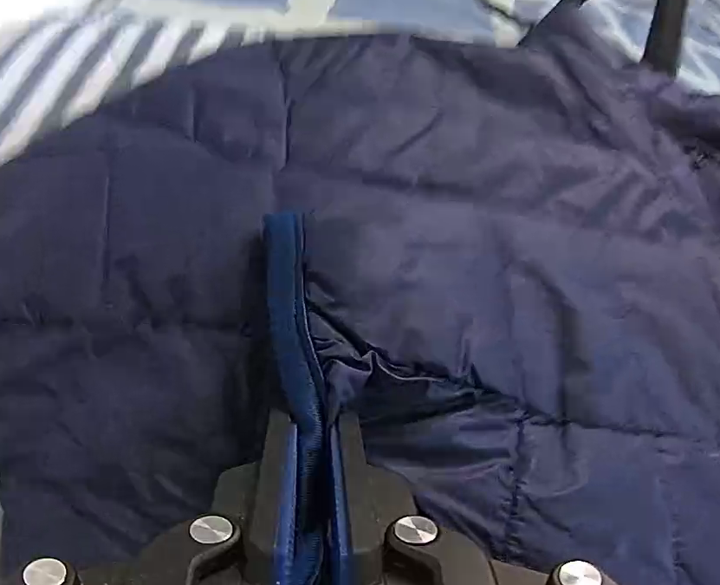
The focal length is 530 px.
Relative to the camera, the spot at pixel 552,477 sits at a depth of 6 inches.
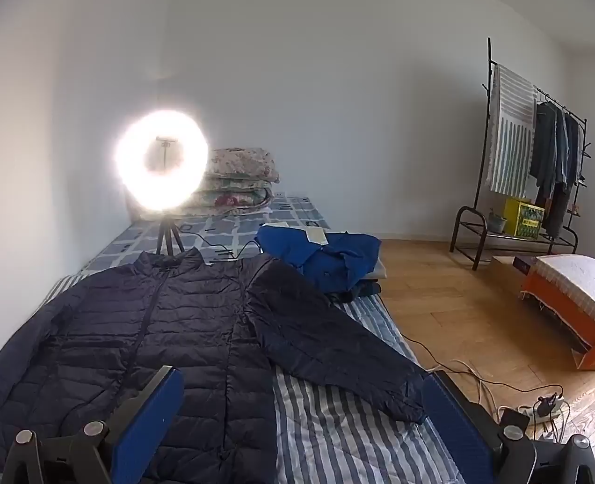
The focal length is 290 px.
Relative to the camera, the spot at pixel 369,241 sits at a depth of 29 inches.
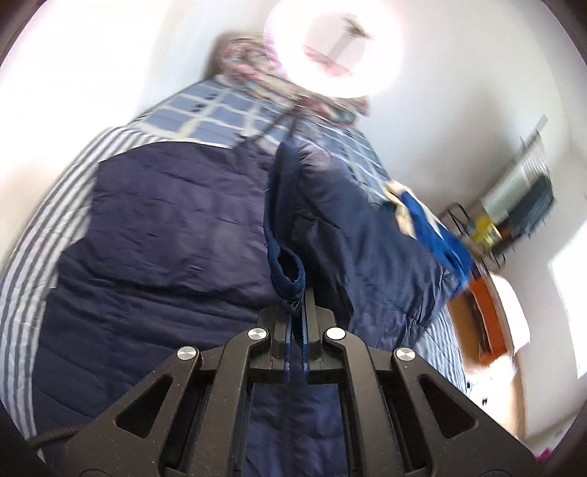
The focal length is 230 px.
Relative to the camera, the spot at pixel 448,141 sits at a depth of 58 inches.
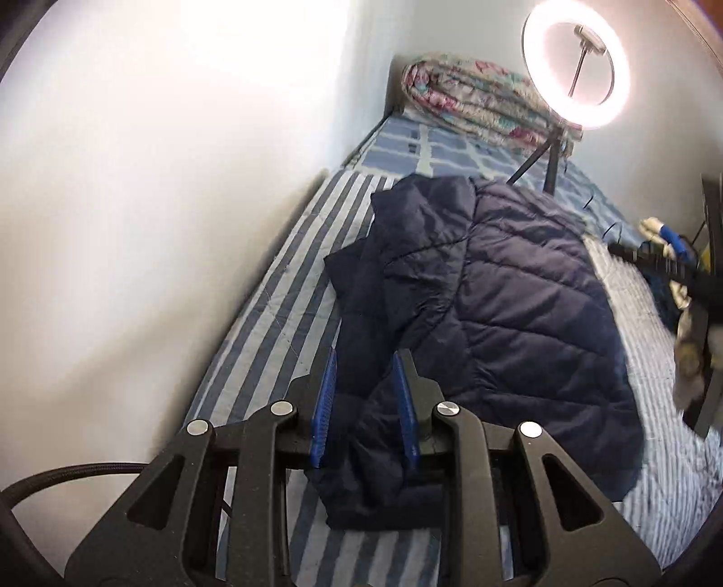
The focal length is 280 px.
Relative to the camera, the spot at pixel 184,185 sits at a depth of 5 inches.
